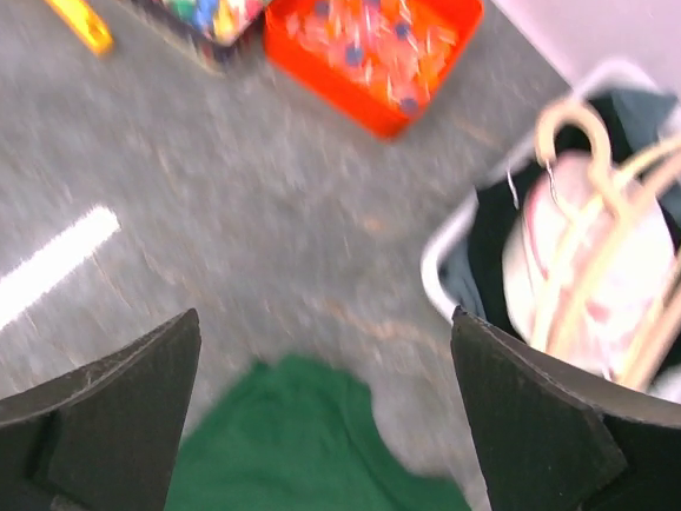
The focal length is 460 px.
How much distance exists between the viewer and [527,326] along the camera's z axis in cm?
40.8

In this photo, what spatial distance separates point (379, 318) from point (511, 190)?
0.179 metres

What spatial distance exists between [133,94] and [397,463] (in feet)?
1.482

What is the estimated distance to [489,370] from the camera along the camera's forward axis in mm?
117

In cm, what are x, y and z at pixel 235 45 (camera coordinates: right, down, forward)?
(-10.5, -21.0, 45.9)

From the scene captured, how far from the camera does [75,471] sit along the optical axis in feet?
0.251

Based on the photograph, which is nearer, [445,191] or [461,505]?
[461,505]

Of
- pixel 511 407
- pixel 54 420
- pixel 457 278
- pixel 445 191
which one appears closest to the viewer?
pixel 54 420

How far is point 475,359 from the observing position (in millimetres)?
129

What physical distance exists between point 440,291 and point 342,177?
0.178m

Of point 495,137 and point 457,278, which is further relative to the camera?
point 495,137

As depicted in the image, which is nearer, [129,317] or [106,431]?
[106,431]

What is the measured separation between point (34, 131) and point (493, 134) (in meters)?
0.489

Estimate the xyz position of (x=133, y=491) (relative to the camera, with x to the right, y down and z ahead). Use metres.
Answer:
(-0.046, 0.052, 0.099)

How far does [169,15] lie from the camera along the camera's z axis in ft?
1.430

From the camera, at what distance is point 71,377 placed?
9.4cm

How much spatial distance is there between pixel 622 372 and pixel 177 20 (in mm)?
514

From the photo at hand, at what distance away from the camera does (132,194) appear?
1.450 feet

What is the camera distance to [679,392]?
0.423 m

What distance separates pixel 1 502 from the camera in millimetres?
59

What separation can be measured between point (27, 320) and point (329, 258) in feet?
0.930

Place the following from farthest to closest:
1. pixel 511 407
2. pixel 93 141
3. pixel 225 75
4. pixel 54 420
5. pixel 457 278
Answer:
pixel 225 75, pixel 93 141, pixel 457 278, pixel 511 407, pixel 54 420

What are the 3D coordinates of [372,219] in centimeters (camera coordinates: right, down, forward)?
(3.5, -3.8, 49.6)
